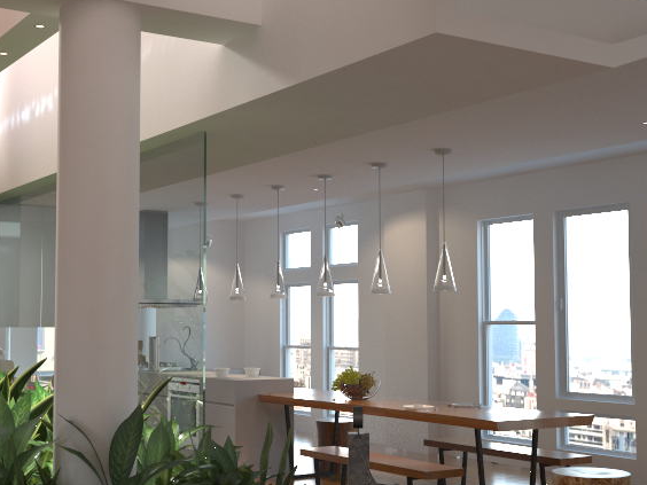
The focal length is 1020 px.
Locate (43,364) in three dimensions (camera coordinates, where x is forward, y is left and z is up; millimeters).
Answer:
(6878, 1924, -834)

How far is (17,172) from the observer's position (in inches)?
277

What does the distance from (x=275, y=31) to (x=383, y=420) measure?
751 cm

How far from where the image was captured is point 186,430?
509 cm

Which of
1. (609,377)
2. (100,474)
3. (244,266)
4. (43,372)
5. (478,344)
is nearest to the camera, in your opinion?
(100,474)

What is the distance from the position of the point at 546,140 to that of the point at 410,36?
11.6ft

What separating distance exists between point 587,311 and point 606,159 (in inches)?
52.1

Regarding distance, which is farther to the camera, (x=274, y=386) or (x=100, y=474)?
(x=274, y=386)

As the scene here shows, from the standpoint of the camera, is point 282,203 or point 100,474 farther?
point 282,203

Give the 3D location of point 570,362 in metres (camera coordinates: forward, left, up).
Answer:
(9.14, -2.19, -1.07)

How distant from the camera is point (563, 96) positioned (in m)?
5.56

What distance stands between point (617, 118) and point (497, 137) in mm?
830

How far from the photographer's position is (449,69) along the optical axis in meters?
3.91

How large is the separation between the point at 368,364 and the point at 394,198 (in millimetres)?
1900

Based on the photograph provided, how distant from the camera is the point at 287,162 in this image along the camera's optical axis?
766 centimetres

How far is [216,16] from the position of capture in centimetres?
423

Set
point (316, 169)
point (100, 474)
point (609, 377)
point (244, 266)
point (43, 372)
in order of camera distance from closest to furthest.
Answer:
point (100, 474) < point (43, 372) < point (316, 169) < point (609, 377) < point (244, 266)

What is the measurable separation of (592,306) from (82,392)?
608 centimetres

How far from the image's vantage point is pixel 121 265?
3928 millimetres

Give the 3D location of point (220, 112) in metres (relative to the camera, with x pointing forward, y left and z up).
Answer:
(4.65, 0.47, 0.59)

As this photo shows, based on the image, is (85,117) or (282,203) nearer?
(85,117)

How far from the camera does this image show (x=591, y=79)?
5183 millimetres

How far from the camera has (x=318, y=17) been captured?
157 inches
